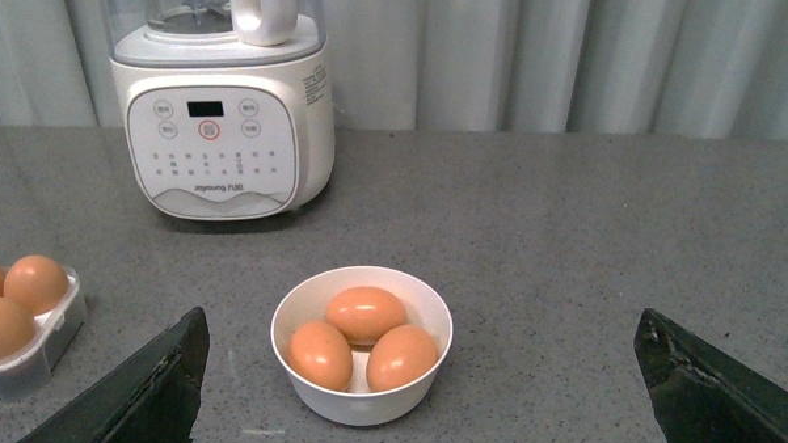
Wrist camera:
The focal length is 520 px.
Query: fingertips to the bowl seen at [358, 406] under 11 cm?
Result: no
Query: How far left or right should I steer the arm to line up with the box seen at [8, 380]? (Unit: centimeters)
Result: 24.6 cm left
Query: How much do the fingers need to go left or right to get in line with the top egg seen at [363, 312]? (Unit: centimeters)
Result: 1.3 cm left
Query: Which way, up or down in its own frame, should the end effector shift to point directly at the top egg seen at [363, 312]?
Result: down
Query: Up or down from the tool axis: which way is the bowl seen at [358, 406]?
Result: down
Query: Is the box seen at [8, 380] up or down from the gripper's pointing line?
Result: down
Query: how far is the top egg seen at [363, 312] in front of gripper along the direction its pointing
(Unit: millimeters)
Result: 202 mm
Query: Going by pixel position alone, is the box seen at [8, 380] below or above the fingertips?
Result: below
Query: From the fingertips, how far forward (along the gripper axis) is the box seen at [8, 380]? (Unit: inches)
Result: 6.3 in
